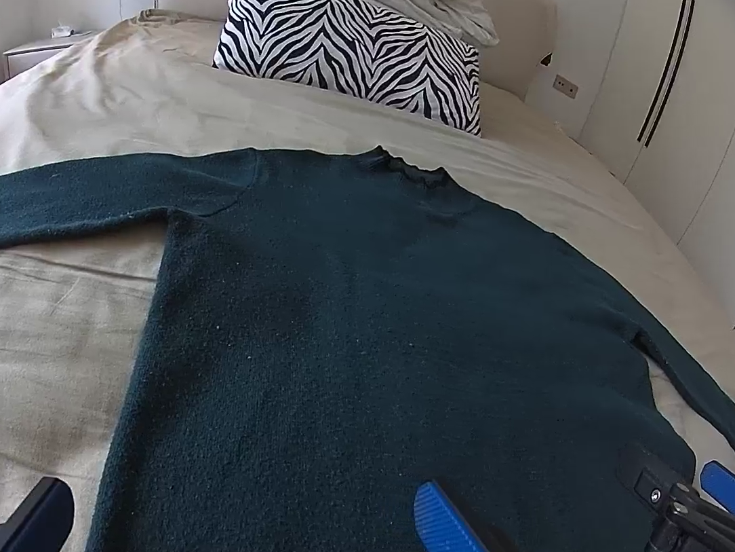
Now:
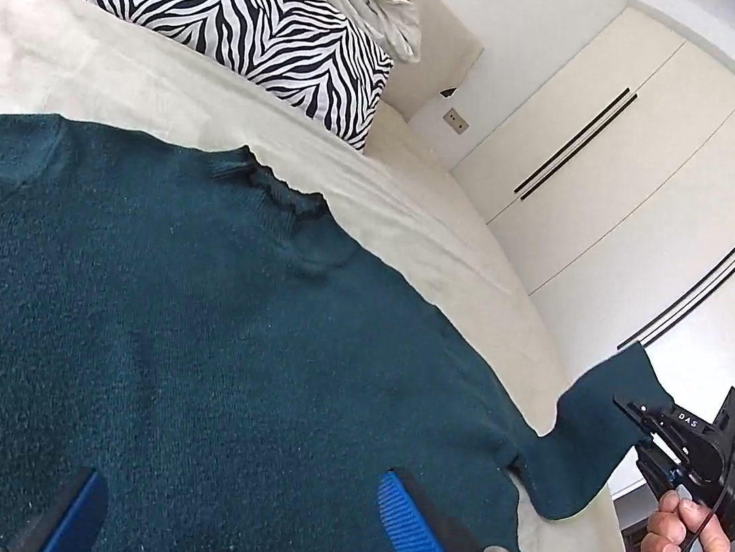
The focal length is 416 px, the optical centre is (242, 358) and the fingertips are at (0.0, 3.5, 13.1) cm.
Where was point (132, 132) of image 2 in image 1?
[302, 151]
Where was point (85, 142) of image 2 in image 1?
[275, 161]
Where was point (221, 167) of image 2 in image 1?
[367, 162]
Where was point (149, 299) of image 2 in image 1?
[344, 236]
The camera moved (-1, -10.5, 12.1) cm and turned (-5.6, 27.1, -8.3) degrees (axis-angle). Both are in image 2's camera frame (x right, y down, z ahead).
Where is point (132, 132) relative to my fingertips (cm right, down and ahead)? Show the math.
Match in image 1: (302, 151)
Lens distortion: too large to triangulate
Depth by eye ≈ 26.3 cm
Right of the camera ≈ -8.0 cm
Down from the camera ≈ -16.4 cm
From the fingertips = (right, down, depth) - fingertips = (-8.0, -16.4, 26.3) - (0.0, 3.5, 13.1) = (-8.0, -19.9, 13.2) cm
Would closing now pinch that exact spot? no
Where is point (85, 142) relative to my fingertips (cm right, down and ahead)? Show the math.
Match in image 1: (275, 161)
Lens distortion: too large to triangulate
Depth by eye ≈ 23.5 cm
Right of the camera ≈ -10.4 cm
Down from the camera ≈ -14.3 cm
From the fingertips = (right, down, depth) - fingertips = (-10.4, -14.3, 23.5) - (0.0, 3.5, 13.1) = (-10.4, -17.8, 10.4) cm
Would closing now pinch that exact spot? no
